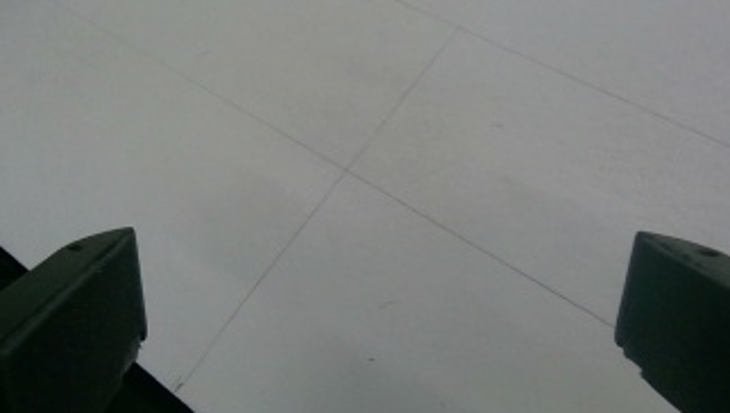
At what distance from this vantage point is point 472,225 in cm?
19.7

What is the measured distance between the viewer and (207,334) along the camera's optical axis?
182mm

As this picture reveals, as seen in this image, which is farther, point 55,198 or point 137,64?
point 137,64

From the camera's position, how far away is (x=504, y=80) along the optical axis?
8.88 inches

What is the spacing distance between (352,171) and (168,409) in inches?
4.58

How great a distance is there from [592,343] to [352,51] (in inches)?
6.32

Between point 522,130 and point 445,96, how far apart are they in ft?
0.12

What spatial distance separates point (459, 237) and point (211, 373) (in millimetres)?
107

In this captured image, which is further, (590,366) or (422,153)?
(422,153)

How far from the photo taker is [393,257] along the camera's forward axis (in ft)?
0.63

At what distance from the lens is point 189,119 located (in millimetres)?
223

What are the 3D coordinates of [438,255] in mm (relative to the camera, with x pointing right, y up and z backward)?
(28, -19, -193)

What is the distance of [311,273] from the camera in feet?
0.63

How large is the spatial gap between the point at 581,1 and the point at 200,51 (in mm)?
185

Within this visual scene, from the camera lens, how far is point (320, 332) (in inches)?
7.14

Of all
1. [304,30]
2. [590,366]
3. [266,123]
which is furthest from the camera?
[304,30]

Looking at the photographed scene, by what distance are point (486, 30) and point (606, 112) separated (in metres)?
0.07

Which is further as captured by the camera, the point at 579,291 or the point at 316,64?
the point at 316,64

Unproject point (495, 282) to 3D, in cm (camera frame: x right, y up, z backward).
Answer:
(4.9, -2.9, -18.7)

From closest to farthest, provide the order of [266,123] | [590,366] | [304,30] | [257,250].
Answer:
[590,366]
[257,250]
[266,123]
[304,30]

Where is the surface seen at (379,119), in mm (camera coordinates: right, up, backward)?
(6, 38, -220)

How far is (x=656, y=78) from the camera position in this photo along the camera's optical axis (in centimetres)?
22.3

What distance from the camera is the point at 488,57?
9.11 inches
